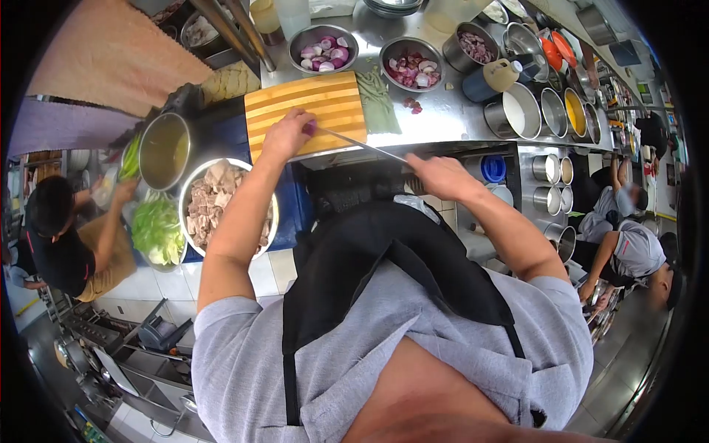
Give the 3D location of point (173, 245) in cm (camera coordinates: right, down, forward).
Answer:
(-74.1, 9.0, 73.7)

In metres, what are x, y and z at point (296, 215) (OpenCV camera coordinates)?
(-0.200, -0.032, 0.847)

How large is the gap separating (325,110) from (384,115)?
0.510ft

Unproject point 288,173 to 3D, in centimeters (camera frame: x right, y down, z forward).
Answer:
(-23.7, -19.4, 83.8)

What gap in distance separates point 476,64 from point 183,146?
108.2cm

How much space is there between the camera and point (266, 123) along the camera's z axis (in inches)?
20.26

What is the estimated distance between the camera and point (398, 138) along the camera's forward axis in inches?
21.89

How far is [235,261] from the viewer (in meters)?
0.290

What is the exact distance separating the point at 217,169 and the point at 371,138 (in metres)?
0.465

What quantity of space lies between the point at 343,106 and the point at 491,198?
40.2cm

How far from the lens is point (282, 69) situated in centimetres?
50.2

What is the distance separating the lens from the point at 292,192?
0.840 meters

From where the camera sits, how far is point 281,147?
40.5cm

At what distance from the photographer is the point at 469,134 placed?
1.875 feet

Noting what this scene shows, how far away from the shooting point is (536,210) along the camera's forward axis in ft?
2.459

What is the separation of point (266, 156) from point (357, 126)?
24.3 centimetres

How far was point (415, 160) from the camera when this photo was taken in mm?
416
